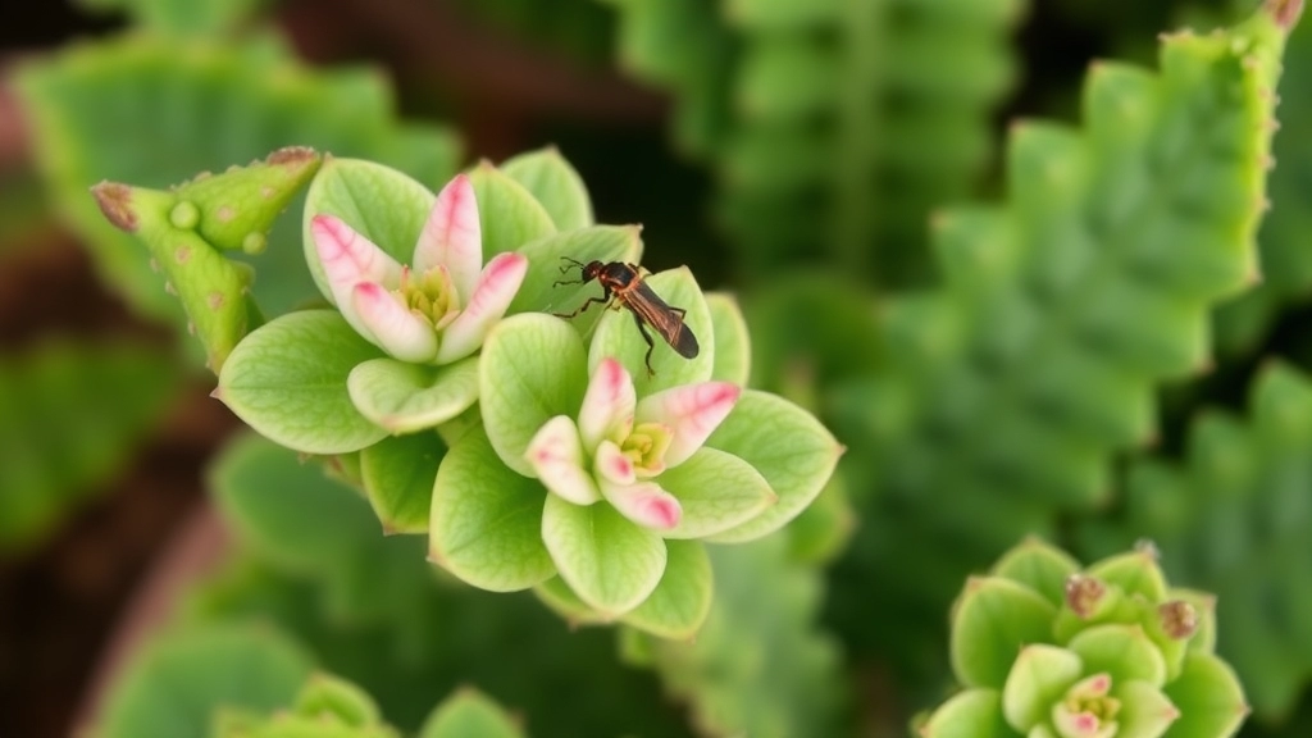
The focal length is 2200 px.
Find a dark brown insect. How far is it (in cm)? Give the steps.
Location: (637, 304)
Edges: (565, 256), (700, 350)
Size in the image = sqrt((700 - 565)^2 + (350 - 256)^2) = 165 px
Real size ≈ 1.1 cm
Distance = focal length * real size / size in the image = 2200 * 1.1 / 165 = 14.7 cm
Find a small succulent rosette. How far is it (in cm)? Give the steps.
Location: (408, 301)
Edges: (251, 423), (574, 174)
Size in the image = sqrt((574 - 251)^2 + (423 - 174)^2) = 408 px
Real size ≈ 2.8 cm
Distance = focal length * real size / size in the image = 2200 * 2.8 / 408 = 15.1 cm
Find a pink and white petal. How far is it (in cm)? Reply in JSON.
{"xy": [452, 235], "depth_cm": 15.0}
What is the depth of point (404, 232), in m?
0.158
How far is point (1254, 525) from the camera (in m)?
0.222
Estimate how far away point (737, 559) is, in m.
0.206
